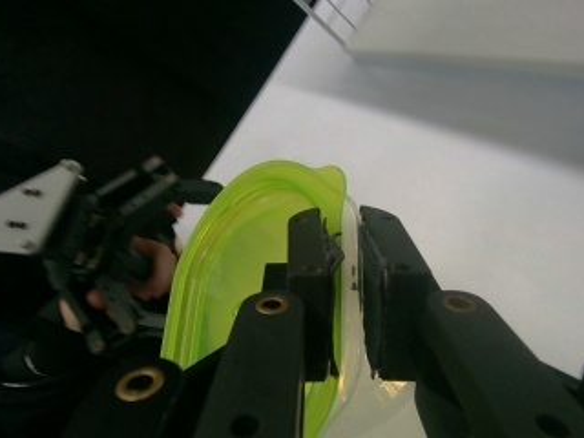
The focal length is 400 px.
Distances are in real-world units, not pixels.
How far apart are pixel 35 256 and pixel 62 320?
0.400 ft

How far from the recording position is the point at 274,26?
1.191m

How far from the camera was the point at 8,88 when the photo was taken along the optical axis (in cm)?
101.0

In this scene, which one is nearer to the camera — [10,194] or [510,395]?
[510,395]

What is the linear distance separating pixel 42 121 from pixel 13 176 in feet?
0.552

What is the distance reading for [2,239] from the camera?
0.246 meters

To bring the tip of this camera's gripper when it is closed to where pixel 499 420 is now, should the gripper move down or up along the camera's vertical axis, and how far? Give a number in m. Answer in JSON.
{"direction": "down", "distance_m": 0.018}

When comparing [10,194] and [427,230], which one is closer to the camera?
[427,230]

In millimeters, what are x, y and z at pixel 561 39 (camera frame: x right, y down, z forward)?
(121, -81, 173)

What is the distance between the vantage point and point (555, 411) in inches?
1.82

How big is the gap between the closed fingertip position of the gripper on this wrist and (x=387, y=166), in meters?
0.150

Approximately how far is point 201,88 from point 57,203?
101.0 cm

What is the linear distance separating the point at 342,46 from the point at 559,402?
1.090ft

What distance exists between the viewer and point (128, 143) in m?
1.167

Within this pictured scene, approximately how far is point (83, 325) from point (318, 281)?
0.245 m

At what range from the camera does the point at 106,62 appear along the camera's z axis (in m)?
1.076

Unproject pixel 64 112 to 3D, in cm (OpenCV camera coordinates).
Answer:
(-60.8, -28.6, 107.9)

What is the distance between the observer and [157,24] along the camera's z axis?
1086 millimetres

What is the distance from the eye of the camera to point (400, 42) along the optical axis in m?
0.264

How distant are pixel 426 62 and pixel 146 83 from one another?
3.429 feet

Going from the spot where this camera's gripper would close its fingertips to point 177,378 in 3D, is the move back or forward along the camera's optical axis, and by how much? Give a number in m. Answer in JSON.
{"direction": "back", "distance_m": 0.054}

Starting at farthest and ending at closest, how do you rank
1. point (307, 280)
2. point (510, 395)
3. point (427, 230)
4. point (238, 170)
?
point (238, 170) → point (427, 230) → point (307, 280) → point (510, 395)

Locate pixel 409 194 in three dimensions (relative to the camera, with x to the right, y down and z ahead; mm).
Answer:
(68, -14, 226)

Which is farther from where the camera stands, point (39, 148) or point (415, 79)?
point (39, 148)

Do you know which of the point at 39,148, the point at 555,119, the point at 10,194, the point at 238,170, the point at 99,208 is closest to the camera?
the point at 555,119

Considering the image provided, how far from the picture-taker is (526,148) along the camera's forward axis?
181 mm

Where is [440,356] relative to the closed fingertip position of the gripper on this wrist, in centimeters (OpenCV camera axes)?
(1.1, 1.5, -5.0)
